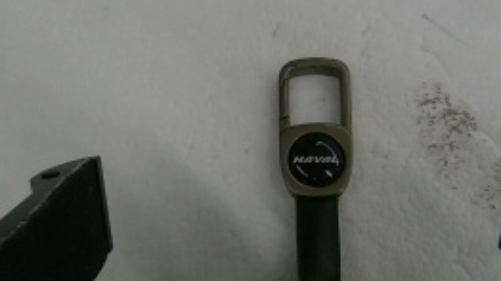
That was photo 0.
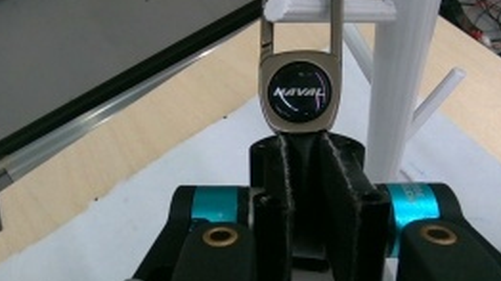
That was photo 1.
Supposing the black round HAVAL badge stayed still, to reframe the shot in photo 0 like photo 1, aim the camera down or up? down
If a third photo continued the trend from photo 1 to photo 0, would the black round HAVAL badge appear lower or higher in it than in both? lower
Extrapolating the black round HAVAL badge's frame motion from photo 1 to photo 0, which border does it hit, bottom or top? bottom
